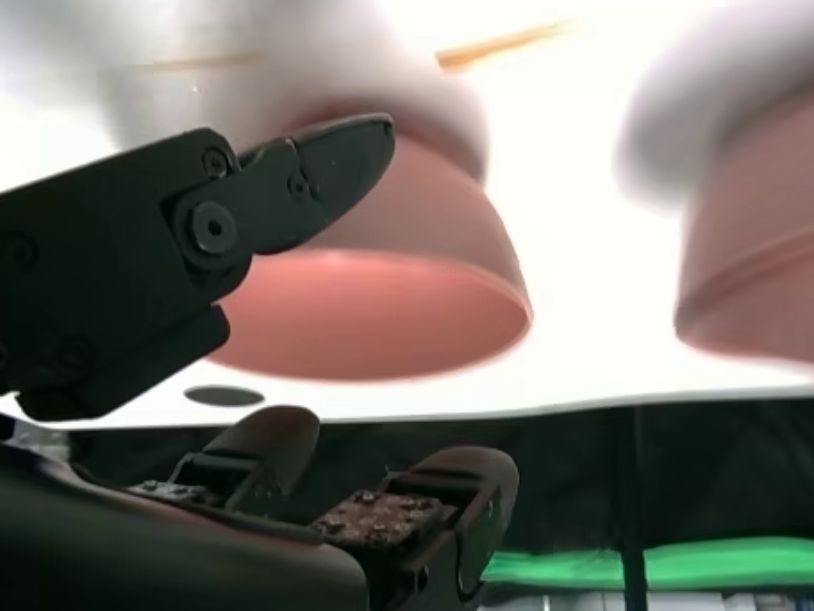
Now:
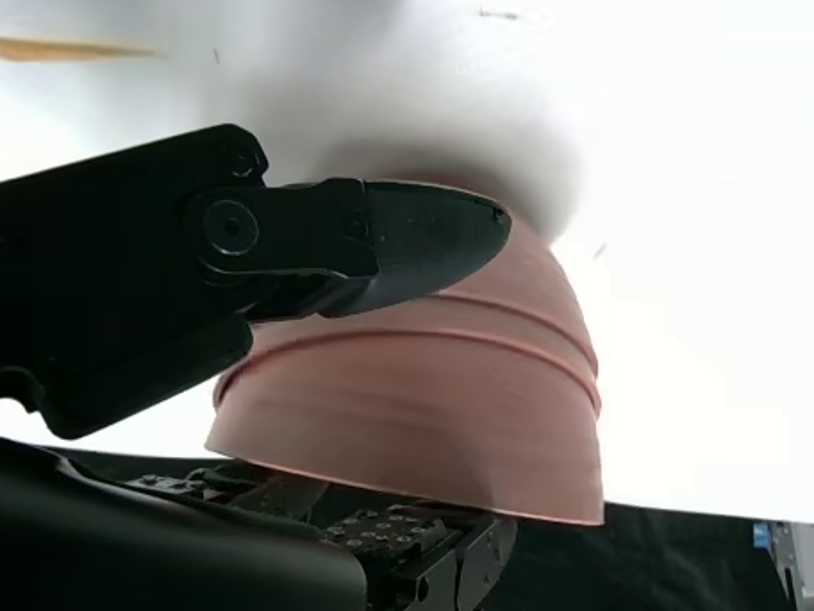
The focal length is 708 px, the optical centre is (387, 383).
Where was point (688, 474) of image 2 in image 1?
out of view
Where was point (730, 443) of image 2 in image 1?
out of view
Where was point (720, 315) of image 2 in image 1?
out of view
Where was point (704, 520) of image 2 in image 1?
out of view
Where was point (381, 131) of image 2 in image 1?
out of view
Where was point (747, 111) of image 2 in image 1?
out of view
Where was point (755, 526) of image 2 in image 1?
out of view
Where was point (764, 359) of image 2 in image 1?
out of view
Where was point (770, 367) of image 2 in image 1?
out of view
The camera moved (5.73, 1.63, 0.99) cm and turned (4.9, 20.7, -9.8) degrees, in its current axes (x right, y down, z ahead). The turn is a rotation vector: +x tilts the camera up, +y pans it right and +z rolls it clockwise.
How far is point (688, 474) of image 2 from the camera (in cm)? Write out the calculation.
In image 1: out of view, so can't triangulate
Depth by eye ≈ 57.4 cm
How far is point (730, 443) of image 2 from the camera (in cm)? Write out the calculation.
In image 1: out of view, so can't triangulate
Depth by eye ≈ 50.4 cm
